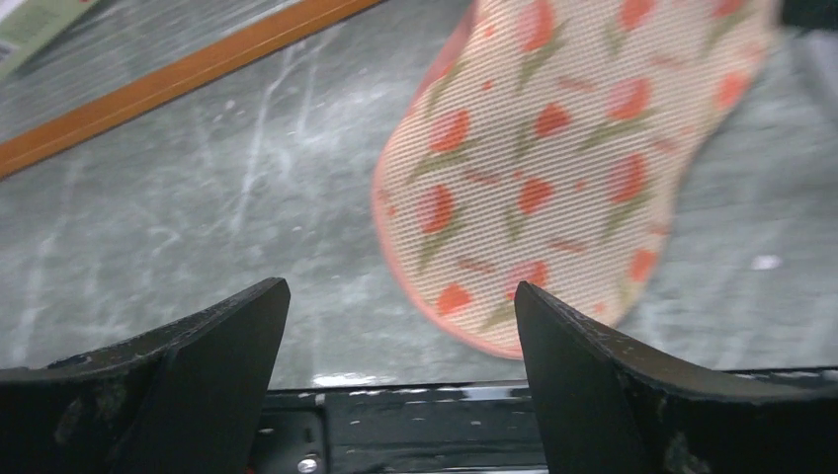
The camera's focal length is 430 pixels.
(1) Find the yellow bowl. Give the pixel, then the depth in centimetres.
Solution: Yellow bowl not visible
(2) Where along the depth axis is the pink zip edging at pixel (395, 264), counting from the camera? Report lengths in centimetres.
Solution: 26.1 centimeters
